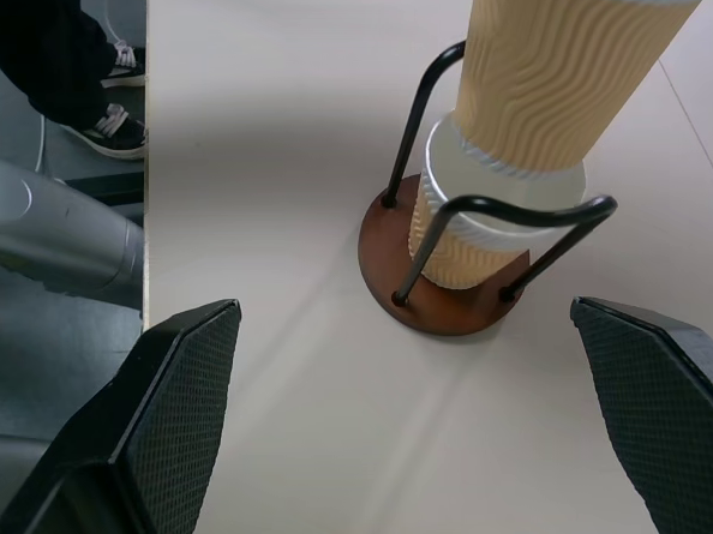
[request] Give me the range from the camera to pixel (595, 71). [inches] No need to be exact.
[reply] Roughly 5 in.
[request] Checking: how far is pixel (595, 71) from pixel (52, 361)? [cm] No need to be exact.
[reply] Roughly 120 cm.
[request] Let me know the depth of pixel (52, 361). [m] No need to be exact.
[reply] Roughly 1.04 m.
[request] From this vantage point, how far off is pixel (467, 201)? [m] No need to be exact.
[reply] Roughly 0.17 m.
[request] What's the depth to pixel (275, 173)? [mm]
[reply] Roughly 302 mm.
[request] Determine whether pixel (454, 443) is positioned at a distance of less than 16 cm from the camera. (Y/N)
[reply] N.
